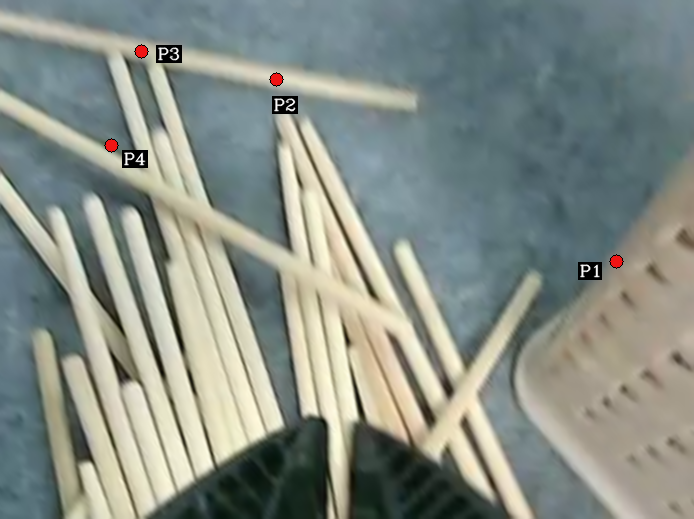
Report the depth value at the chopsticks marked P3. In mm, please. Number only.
292
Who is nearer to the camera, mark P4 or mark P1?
mark P1
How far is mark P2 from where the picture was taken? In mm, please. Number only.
291
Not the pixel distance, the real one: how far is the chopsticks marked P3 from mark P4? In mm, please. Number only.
35
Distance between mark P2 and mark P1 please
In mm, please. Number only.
160
